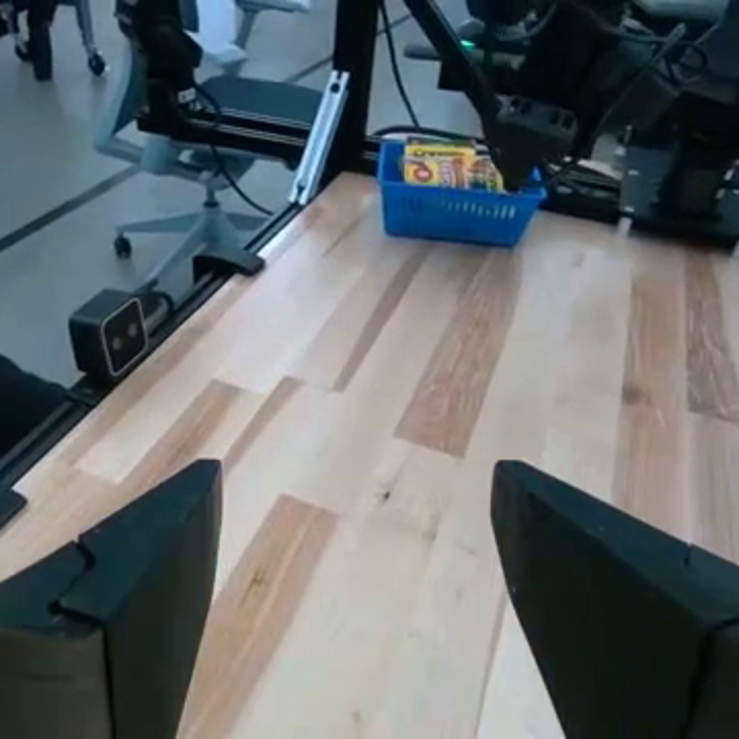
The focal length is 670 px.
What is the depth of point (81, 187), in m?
2.677
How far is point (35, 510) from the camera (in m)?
0.371
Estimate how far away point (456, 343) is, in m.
0.512
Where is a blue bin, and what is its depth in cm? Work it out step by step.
Position in the image: (442, 214)
Edge pixels: (380, 183), (525, 229)
Size in the image = √((525 − 380)² + (229 − 183)²) = 152 px
True size ≈ 14.2 cm
Depth = focal length × true size / size in the image = 670 × 14.2 / 152 = 62.6 cm
